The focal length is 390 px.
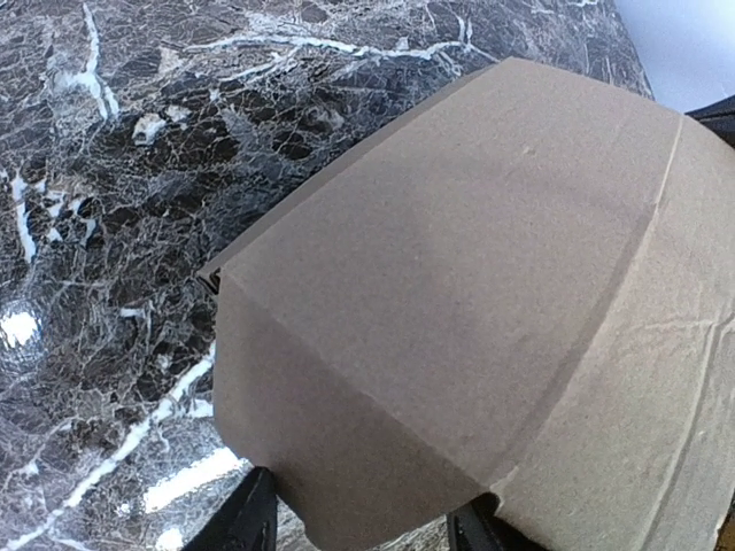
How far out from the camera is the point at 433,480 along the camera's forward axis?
0.070 metres

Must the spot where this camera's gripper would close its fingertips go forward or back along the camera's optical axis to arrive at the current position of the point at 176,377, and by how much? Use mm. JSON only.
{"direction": "forward", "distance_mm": 66}

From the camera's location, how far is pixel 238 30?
0.552 feet

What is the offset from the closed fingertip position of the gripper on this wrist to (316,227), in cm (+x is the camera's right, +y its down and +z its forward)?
(-1.4, -6.7, 1.4)

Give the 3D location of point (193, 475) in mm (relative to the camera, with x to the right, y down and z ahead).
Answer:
(-78, 95, 160)

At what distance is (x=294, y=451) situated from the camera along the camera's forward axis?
0.299 feet

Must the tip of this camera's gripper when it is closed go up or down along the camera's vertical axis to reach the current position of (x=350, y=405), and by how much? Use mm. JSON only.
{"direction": "up", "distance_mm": 27}

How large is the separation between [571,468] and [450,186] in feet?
0.263

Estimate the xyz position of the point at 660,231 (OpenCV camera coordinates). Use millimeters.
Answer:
(88, -13, 91)

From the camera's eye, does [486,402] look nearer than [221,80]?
Yes

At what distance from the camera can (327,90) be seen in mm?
191

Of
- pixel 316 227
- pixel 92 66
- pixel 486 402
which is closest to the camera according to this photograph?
pixel 486 402

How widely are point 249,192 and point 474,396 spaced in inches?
5.47

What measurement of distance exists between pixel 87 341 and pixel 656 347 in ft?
0.651

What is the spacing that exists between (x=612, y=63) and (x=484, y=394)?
477 mm

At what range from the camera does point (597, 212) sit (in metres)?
0.097

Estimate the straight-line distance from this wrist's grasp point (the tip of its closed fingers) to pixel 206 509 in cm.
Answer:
12.0

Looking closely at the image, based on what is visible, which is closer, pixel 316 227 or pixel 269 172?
pixel 316 227

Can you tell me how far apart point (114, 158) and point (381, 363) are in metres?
0.147

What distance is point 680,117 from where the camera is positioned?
4.87 inches

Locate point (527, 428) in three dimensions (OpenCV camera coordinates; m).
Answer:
(0.033, 0.030, 0.069)

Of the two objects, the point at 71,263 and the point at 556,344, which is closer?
the point at 556,344

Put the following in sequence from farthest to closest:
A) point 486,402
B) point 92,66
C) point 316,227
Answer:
point 92,66
point 316,227
point 486,402

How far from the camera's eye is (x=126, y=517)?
0.143 metres

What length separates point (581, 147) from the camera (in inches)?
4.48

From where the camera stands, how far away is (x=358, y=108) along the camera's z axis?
0.654ft

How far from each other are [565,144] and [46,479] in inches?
10.10
